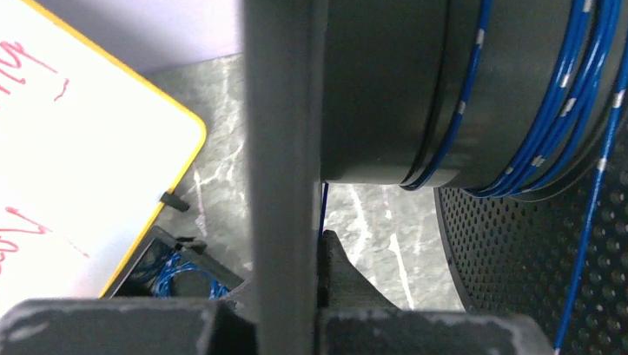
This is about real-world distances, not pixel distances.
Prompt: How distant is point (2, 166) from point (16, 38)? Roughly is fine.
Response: ~11cm

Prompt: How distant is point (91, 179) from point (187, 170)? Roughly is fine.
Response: ~11cm

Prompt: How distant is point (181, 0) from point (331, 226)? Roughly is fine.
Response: ~30cm

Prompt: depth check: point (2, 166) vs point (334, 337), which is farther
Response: point (2, 166)

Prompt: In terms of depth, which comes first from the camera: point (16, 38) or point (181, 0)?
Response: point (16, 38)

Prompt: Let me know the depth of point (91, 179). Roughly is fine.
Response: ~39cm

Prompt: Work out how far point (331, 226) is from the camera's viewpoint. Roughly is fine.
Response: ~46cm

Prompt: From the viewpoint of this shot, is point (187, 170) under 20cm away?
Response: no

